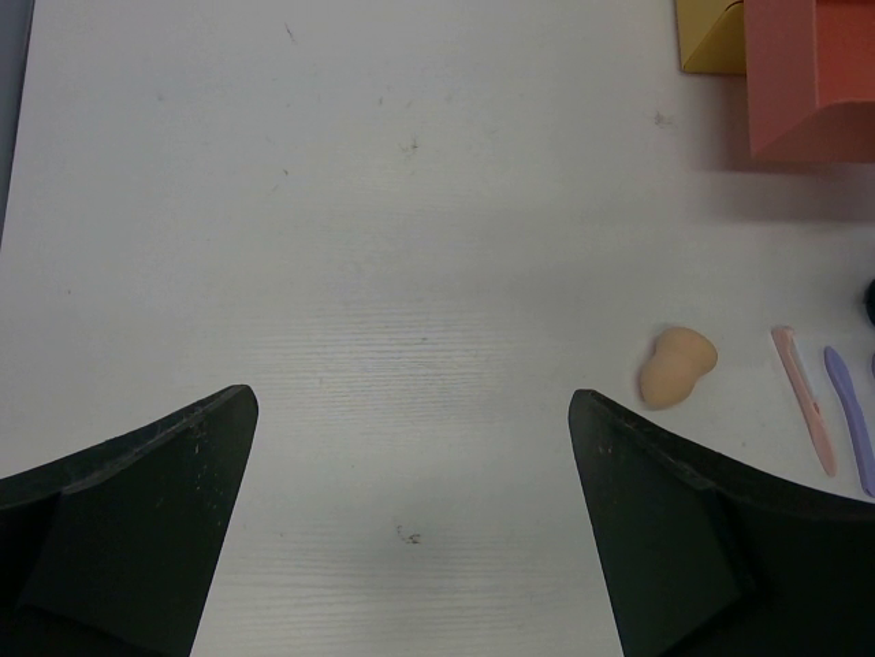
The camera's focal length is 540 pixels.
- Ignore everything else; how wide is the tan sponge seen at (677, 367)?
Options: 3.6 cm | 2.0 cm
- 3.6 cm
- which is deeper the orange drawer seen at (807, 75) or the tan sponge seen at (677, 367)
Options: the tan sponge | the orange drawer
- the tan sponge
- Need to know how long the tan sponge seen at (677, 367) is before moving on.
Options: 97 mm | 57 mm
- 57 mm
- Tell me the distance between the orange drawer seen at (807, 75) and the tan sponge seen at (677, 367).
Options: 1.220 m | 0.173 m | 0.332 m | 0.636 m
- 0.173 m
